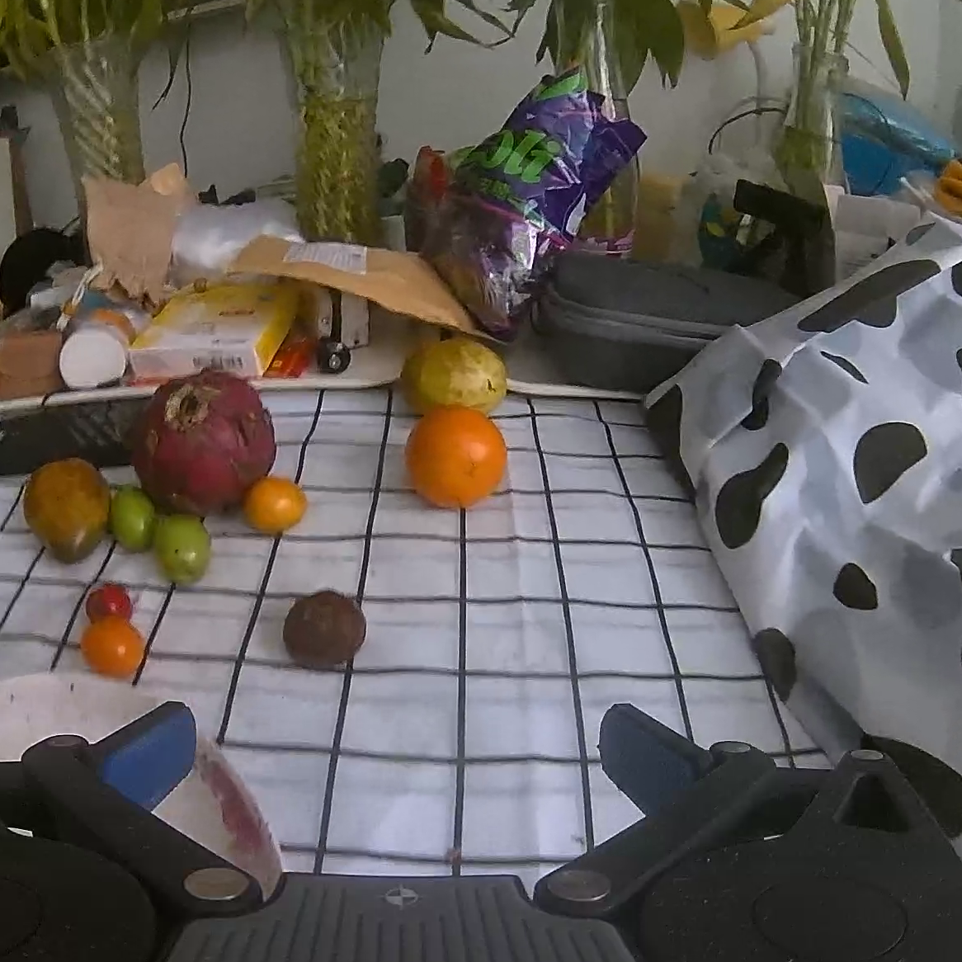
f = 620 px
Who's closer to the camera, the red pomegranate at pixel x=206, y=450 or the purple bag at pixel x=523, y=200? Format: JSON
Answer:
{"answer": "red pomegranate"}
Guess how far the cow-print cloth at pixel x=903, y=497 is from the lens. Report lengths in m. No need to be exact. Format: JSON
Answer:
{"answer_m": 0.23}
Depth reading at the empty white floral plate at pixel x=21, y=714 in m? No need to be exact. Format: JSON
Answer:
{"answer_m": 0.21}
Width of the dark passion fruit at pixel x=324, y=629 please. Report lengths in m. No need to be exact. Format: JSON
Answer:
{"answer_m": 0.04}
